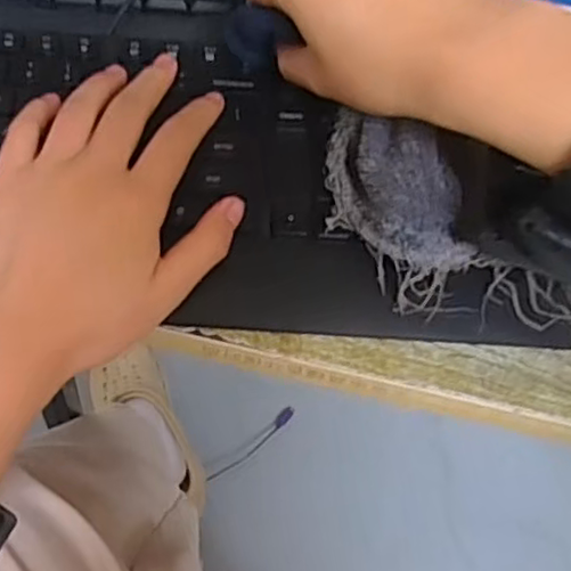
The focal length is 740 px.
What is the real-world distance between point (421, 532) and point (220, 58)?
0.832m

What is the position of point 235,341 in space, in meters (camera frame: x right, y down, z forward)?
(-0.022, 0.025, 0.318)

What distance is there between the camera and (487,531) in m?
1.063

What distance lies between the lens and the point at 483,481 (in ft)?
3.570

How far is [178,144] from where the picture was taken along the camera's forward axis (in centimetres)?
32.2

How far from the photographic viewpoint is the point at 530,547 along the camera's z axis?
1068 millimetres

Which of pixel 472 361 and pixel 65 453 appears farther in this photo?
pixel 65 453

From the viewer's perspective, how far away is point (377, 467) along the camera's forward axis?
1.039 meters

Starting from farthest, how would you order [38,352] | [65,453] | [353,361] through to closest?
1. [65,453]
2. [353,361]
3. [38,352]

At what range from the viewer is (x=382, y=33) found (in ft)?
0.924

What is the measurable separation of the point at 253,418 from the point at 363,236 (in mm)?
803

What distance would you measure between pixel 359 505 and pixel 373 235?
75.9cm

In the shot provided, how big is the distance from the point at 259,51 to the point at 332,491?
0.762m

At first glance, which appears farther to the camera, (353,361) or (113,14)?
(113,14)

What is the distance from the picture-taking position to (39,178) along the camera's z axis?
29.7 centimetres

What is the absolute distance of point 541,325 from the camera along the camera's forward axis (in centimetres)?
33.6

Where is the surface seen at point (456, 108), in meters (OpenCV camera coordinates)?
(0.056, -0.058, 0.267)

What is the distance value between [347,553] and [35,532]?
2.143ft

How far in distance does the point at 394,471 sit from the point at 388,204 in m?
0.794

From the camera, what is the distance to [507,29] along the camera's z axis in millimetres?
261

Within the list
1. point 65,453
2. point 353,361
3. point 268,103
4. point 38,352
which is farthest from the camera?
point 65,453

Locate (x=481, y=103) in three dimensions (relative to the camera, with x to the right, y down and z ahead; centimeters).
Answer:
(6.2, -5.8, 26.1)

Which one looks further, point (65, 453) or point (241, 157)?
point (65, 453)
